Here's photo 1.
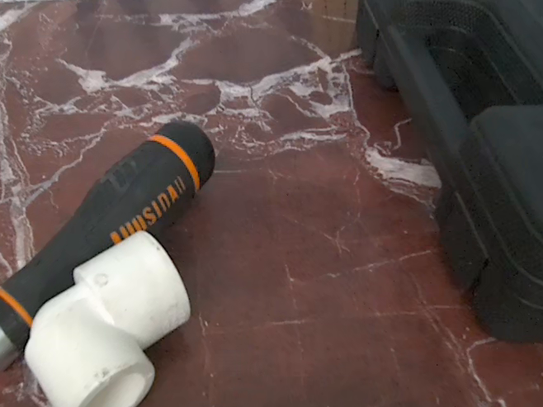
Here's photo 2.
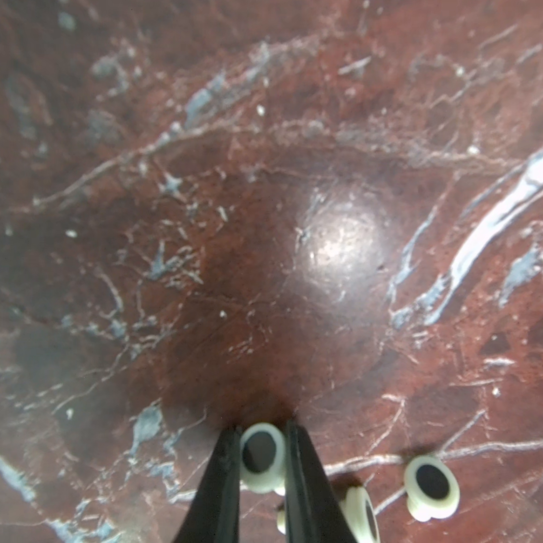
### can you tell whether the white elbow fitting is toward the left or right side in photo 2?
Right

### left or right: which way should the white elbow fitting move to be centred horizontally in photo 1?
Right

